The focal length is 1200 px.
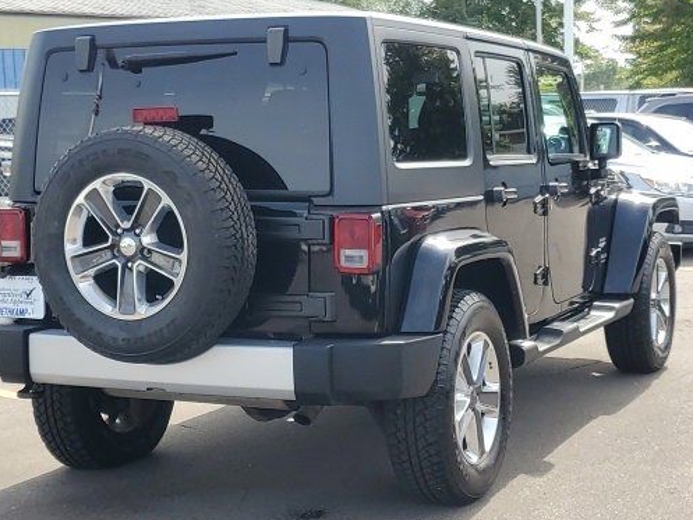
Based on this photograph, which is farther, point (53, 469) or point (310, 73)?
point (53, 469)

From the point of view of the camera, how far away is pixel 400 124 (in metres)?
4.68

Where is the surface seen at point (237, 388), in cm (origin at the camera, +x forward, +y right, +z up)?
(445, -40, -48)

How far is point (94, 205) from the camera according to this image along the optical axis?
4448mm

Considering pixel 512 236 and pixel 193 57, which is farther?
pixel 512 236

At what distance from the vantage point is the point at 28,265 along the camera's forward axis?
5.02m

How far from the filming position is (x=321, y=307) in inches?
177

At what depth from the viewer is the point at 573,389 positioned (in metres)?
7.02

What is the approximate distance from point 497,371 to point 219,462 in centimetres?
146

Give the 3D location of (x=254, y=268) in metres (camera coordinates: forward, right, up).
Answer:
(4.42, -0.34, -0.03)

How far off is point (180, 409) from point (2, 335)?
206 centimetres

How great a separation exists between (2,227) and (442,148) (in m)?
1.87

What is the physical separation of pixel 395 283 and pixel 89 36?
1.64 meters

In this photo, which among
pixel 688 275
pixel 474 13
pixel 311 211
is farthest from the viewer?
pixel 474 13

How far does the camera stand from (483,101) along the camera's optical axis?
5.45 metres

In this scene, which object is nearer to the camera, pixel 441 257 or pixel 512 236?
pixel 441 257

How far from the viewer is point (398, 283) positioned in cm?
455

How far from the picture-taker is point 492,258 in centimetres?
510

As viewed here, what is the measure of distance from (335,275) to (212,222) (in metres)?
0.53

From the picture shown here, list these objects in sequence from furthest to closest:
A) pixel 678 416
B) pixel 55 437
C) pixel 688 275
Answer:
pixel 688 275, pixel 678 416, pixel 55 437

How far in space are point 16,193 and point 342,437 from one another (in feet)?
6.83

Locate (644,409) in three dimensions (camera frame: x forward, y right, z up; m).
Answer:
(6.47, 1.61, -0.80)

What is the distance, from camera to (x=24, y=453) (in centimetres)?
590
